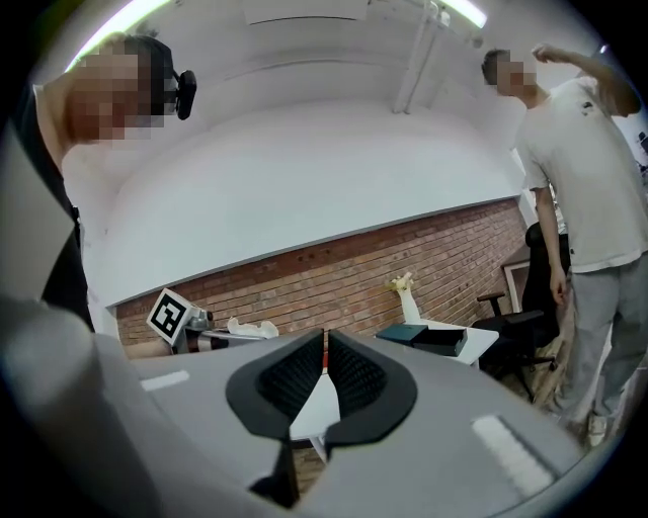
The spot at pixel [316, 248]: more than 730 mm from the lens or not? (Y/N)
Answer: Y
The spot at pixel [195, 199]: more than 400 mm from the lens or not? (Y/N)
Answer: Y
The spot at pixel [239, 169]: more than 2000 mm from the lens or not? (Y/N)
Answer: N
The spot at pixel [335, 258]: more than 2300 mm from the lens or not? (Y/N)
Answer: N
The spot at pixel [259, 280]: more than 2100 mm from the lens or not? (Y/N)
Answer: N
